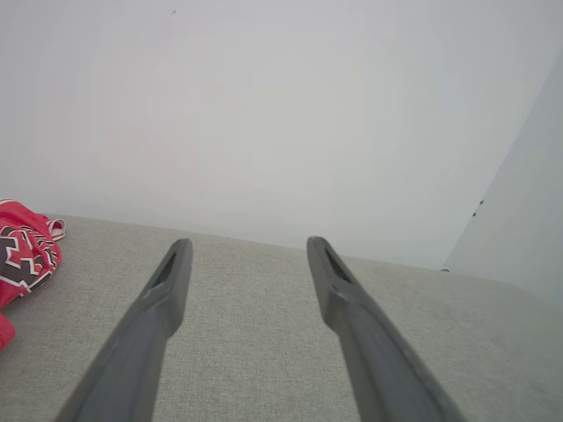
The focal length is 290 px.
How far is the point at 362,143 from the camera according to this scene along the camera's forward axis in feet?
2.072

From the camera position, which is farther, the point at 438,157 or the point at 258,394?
the point at 438,157

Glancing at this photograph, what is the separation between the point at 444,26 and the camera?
0.569m

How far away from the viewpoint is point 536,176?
32.39 inches

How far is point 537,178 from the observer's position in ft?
2.705

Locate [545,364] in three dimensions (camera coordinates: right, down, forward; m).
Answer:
(0.343, 0.200, 0.395)

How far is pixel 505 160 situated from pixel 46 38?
104.1 cm

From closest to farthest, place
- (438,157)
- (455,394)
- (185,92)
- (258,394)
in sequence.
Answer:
(258,394) → (455,394) → (185,92) → (438,157)

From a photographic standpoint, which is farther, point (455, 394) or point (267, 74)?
point (267, 74)

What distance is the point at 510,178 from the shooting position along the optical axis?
806 mm

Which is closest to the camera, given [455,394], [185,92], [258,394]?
[258,394]

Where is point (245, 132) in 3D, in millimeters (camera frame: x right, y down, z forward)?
(-72, -156, 565)

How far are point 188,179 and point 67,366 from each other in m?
0.411

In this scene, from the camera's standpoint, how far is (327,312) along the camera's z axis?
85mm

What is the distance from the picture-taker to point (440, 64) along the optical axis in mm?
597

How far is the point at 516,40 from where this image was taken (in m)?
0.612

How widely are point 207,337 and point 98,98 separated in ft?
1.522

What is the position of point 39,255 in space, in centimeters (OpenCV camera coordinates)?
(-24.8, 4.6, 26.9)

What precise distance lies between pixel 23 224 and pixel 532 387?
0.645m

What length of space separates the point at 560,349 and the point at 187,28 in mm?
772

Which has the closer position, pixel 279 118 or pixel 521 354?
pixel 521 354

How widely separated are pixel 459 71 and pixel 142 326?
746mm

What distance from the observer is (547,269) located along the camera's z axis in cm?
98.5
